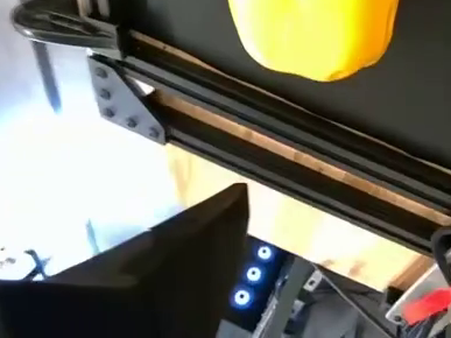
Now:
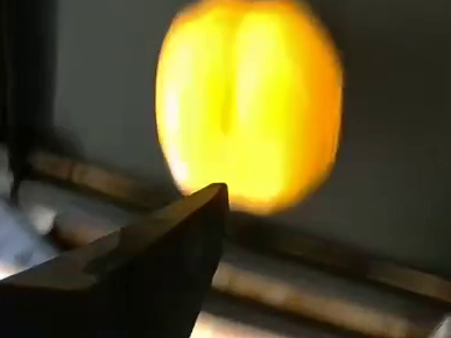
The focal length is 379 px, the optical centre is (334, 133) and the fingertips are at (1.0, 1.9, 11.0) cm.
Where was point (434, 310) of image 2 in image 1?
out of view
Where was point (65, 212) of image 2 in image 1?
[162, 88]
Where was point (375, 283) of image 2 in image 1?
[420, 176]
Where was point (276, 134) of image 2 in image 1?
[337, 7]
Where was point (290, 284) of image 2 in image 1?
[346, 166]
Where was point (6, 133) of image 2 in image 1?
[113, 12]
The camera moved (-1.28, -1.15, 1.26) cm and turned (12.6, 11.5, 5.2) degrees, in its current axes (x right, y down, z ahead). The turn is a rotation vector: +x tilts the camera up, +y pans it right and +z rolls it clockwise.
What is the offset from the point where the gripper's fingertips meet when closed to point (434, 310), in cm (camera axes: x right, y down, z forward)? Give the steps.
Same point in image 1: out of view, so can't triangulate
Depth by eye ≈ 21.1 cm
Right of the camera = (x - centre x) · depth / focal length = (434 - 334) · 21.1 / 379 = 5.6 cm
Down from the camera = (y - centre y) · depth / focal length = (310 - 133) · 21.1 / 379 = 9.9 cm
From the fingertips = (right, down, depth) - fingertips = (5.6, 9.9, 21.1) - (1.0, 1.9, 11.0) = (4.6, 8.0, 10.1) cm
Is that point where the fingertips would close? no
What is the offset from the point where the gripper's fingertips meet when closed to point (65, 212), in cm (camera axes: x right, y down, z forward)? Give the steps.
Same point in image 1: (162, 88)
Lens distortion: small, but the point shifts too little to triangulate reliably
Depth by eye ≈ 21.2 cm
Right of the camera ≈ -15.2 cm
Down from the camera ≈ 4.5 cm
From the fingertips = (right, down, depth) - fingertips = (-15.2, 4.5, 21.2) - (1.0, 1.9, 11.0) = (-16.2, 2.6, 10.2) cm
Is that point where the fingertips would close? no
